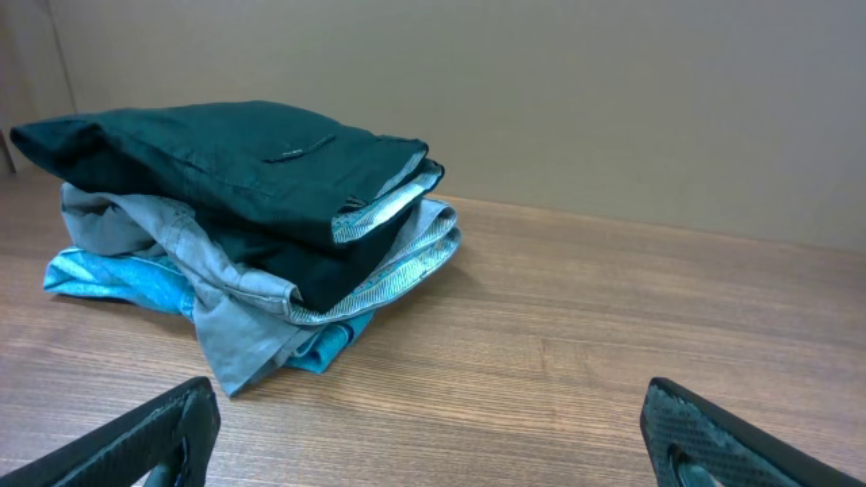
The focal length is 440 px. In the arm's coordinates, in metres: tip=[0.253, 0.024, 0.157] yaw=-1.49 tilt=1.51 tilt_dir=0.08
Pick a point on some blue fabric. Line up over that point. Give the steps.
Blue fabric: at (142, 282)
Spot straight below the gripper: below the image
Error right in the image ≈ -0.201 m
Error up in the image ≈ 0.199 m
Image right, in the arm's axes = (cos(yaw), sin(yaw)) = (cos(-1.49), sin(-1.49)) = (0.081, -0.997)
Image up, in the arm's axes = (-sin(yaw), cos(yaw)) = (0.997, 0.081)
Move = error right * image right + error up * image up = -0.201 * (0.081, -0.997) + 0.199 * (0.997, 0.081) = (0.182, 0.217) m
New position = tip + move = (0.253, 0.024) + (0.182, 0.217) = (0.435, 0.241) m
Length of the move = sqrt(0.182^2 + 0.217^2) = 0.283 m
Lined up before moving (within 0.02 m)? 0.283 >= 0.02, so no
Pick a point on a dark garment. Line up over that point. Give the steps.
Dark garment: at (272, 168)
Spot straight below the gripper: below the image
Error right in the image ≈ -0.110 m
Error up in the image ≈ 0.229 m
Image right, in the arm's axes = (cos(yaw), sin(yaw)) = (cos(-1.49), sin(-1.49)) = (0.081, -0.997)
Image up, in the arm's axes = (-sin(yaw), cos(yaw)) = (0.997, 0.081)
Move = error right * image right + error up * image up = -0.110 * (0.081, -0.997) + 0.229 * (0.997, 0.081) = (0.219, 0.128) m
New position = tip + move = (0.253, 0.024) + (0.219, 0.128) = (0.472, 0.152) m
Length of the move = sqrt(0.219^2 + 0.128^2) = 0.254 m
Lined up before moving (within 0.02 m)? 0.254 >= 0.02, so no
